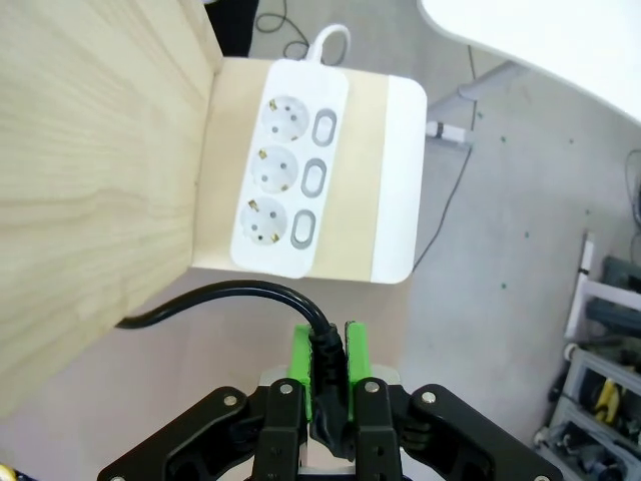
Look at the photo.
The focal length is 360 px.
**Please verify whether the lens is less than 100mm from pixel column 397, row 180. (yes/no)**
no

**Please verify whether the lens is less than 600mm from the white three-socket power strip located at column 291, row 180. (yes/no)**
yes

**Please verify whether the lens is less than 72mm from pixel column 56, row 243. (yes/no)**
no

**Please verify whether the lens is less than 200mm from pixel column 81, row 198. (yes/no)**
yes

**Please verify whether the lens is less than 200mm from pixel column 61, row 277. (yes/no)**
yes

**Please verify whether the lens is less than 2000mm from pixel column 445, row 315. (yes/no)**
yes

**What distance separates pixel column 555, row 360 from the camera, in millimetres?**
Pixel column 555, row 360 lies at roughly 1486mm from the camera.

